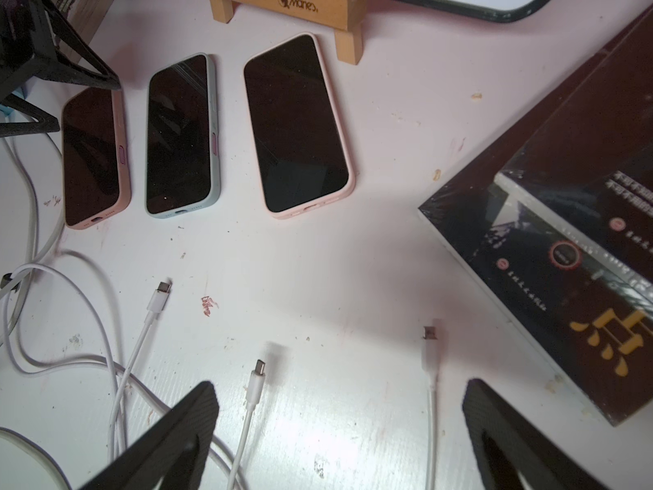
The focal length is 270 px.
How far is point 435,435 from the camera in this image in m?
0.167

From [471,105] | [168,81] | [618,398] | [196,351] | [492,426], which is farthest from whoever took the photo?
[168,81]

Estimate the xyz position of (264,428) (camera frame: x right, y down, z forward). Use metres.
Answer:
(-0.043, 0.120, 0.197)

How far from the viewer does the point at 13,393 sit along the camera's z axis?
0.875 feet

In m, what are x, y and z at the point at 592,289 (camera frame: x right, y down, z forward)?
(0.146, 0.023, 0.145)

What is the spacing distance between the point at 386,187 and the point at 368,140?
0.040m

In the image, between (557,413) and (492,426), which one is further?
(557,413)

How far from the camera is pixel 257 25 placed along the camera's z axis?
0.265 m

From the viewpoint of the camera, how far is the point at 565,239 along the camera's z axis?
0.499 feet

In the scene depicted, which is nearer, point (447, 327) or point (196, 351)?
point (447, 327)

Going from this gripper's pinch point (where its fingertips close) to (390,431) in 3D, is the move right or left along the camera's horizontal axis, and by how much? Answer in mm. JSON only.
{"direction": "right", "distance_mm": 37}

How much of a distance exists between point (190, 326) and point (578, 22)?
0.357 m

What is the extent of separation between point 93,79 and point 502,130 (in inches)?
13.82

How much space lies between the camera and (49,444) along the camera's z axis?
0.245 m

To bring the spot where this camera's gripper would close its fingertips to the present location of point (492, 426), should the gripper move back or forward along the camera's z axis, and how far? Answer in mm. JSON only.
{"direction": "back", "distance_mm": 18}

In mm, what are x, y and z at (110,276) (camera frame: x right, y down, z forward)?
(-198, 27, 261)

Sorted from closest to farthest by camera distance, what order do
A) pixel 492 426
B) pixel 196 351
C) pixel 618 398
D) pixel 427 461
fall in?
pixel 492 426, pixel 618 398, pixel 427 461, pixel 196 351

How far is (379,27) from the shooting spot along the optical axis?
0.228 meters

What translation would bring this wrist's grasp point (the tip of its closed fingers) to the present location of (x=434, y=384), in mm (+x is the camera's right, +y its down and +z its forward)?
(64, 31, 75)

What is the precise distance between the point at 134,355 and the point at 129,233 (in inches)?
4.11

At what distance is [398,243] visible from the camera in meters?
0.194

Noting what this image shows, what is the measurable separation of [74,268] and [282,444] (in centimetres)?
25.2

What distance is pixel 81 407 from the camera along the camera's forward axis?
0.243 m

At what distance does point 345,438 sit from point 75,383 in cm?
24.1

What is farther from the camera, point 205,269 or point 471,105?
point 205,269

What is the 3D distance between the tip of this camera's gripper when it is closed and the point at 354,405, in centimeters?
10.1

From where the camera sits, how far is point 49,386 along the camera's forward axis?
10.09 inches
